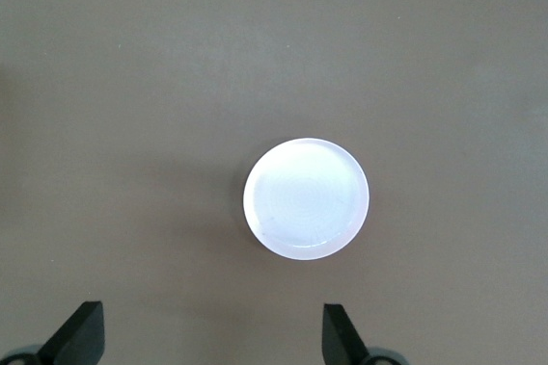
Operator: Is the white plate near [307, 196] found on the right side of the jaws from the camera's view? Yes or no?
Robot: Yes
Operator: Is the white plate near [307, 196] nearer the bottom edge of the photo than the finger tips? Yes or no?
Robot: No.
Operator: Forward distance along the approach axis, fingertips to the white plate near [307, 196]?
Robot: That'd be 400mm.
